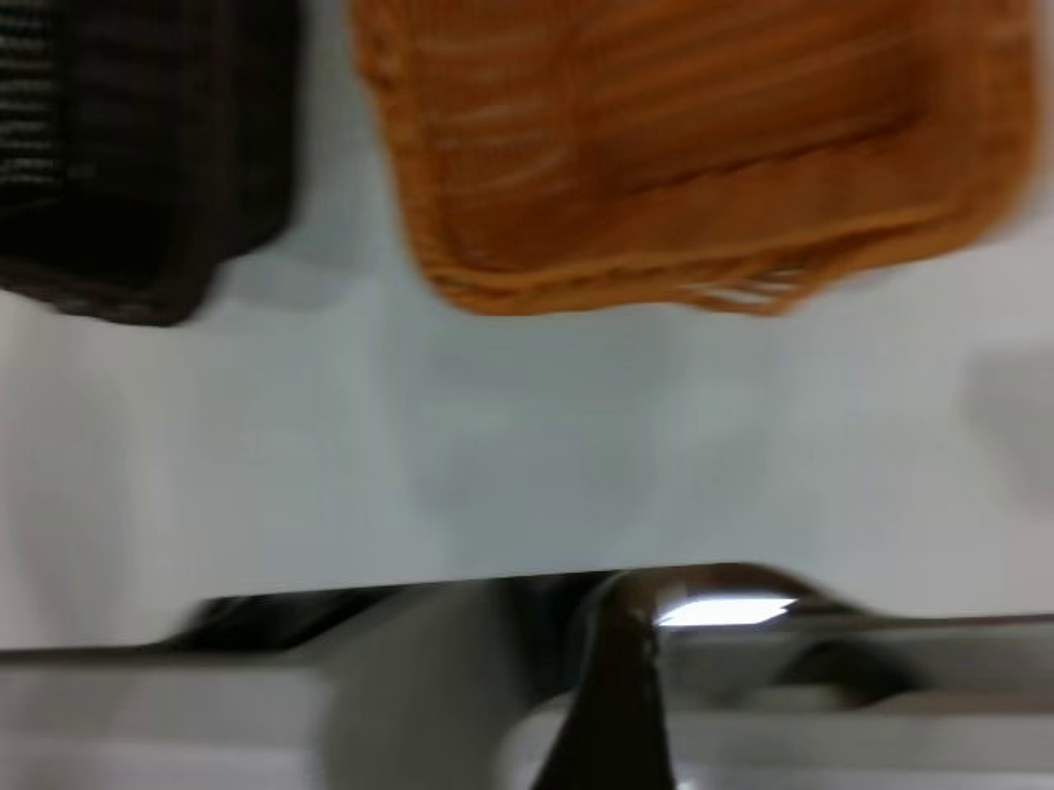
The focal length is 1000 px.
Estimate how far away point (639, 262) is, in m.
0.34
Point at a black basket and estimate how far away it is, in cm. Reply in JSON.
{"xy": [149, 147], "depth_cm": 51.6}
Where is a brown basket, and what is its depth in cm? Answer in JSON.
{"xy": [715, 155], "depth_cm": 38.3}
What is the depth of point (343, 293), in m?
0.49
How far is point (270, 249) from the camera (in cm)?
50.8
